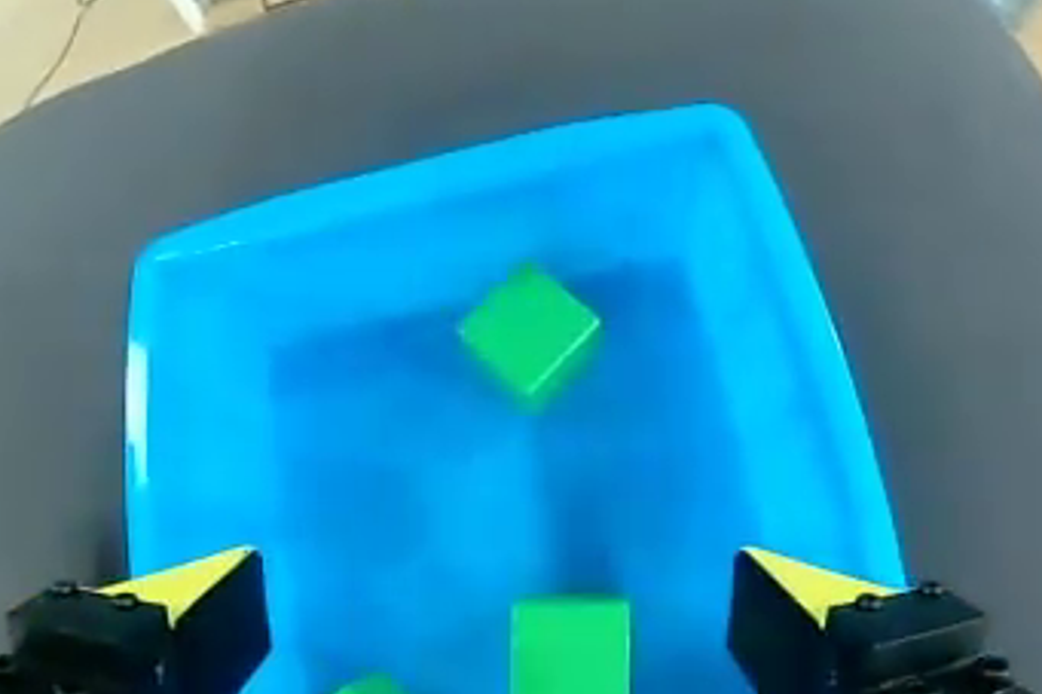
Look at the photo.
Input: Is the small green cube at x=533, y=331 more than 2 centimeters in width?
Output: Yes
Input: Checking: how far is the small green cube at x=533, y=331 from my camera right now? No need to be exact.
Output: About 18 centimeters
